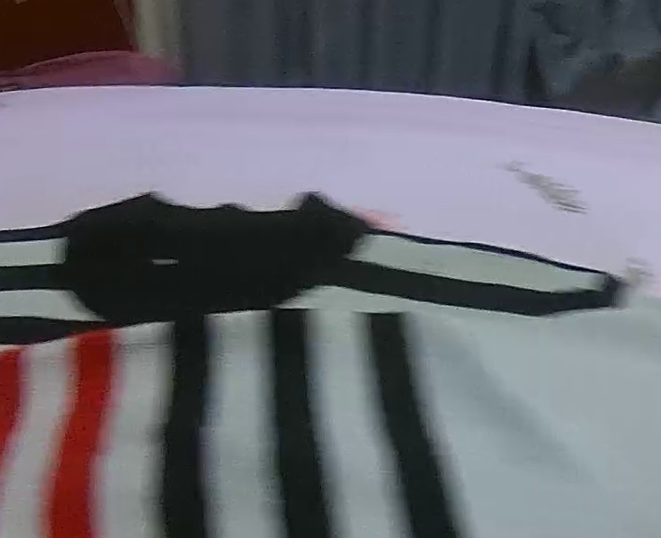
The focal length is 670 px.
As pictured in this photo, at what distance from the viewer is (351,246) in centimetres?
31.5

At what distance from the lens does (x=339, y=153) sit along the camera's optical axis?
41.7cm

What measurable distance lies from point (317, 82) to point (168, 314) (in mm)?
1337

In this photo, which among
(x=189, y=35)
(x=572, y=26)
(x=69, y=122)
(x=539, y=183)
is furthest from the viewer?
(x=189, y=35)

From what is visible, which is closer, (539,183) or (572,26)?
(539,183)

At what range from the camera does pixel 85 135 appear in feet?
1.517

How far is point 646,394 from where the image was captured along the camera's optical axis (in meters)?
0.223

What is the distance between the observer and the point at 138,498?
19.5 centimetres

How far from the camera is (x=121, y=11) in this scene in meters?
1.540

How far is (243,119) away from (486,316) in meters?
0.266

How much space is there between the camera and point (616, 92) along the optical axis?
1306 millimetres

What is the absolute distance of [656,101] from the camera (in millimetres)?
1319

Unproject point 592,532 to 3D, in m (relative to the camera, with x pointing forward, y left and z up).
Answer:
(0.181, -0.080, -0.078)

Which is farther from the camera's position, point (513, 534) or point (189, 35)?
point (189, 35)

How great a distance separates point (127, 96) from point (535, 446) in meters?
0.445

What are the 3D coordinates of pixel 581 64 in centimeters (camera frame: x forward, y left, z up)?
(132.7, -52.3, 46.1)

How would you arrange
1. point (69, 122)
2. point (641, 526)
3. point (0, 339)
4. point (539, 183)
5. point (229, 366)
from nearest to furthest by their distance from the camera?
point (641, 526)
point (229, 366)
point (0, 339)
point (539, 183)
point (69, 122)

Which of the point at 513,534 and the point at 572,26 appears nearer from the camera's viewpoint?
the point at 513,534

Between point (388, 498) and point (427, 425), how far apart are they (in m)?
0.034

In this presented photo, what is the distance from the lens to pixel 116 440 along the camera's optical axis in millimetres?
216

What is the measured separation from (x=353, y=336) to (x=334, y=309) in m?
0.013

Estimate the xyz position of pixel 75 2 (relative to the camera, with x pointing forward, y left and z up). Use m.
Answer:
(1.536, 0.644, 0.708)

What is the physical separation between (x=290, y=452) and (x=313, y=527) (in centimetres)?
3.0
